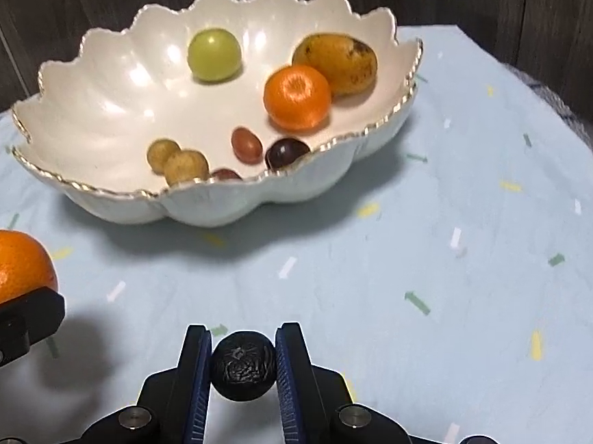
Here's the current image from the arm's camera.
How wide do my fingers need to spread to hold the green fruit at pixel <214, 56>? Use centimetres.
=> ~4.5 cm
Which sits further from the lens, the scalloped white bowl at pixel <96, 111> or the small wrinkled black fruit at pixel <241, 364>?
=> The scalloped white bowl
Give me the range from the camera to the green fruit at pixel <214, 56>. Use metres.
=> ~0.330 m
